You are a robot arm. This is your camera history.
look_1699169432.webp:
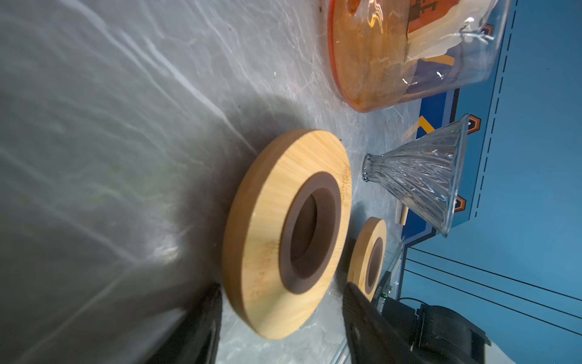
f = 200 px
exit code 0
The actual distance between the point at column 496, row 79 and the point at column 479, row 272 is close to 46.1 centimetres.
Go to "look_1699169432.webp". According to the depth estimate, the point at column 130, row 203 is 6.5 centimetres from the camera.
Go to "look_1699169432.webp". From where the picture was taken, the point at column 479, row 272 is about 54.2 centimetres away.
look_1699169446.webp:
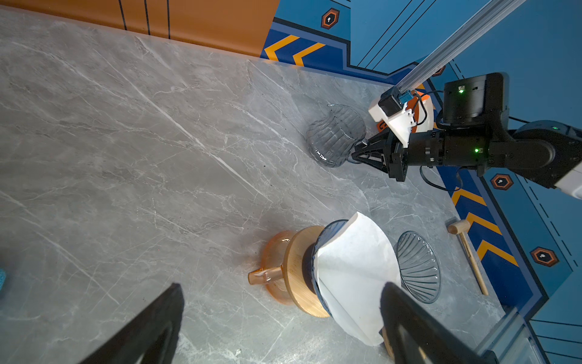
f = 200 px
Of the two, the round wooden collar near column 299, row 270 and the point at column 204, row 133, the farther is the point at column 204, row 133.
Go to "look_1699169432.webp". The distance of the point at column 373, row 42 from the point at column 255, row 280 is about 13.3 centimetres.
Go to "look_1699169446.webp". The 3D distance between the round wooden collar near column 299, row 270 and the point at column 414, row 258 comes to 28.7 centimetres.
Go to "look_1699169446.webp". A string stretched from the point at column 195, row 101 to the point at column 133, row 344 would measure 38.1 centimetres.
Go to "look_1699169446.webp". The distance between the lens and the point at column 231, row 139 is 38.0 centimetres.
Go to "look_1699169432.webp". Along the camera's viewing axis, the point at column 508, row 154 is 49.2 centimetres out.
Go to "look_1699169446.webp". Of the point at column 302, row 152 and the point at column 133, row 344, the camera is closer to the point at column 133, row 344.
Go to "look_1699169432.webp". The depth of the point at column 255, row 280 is 7.7 centimetres.
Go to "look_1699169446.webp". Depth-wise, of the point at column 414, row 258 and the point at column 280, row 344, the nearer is the point at column 280, row 344.
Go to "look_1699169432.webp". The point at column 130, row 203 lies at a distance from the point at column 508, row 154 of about 73.2 centimetres.
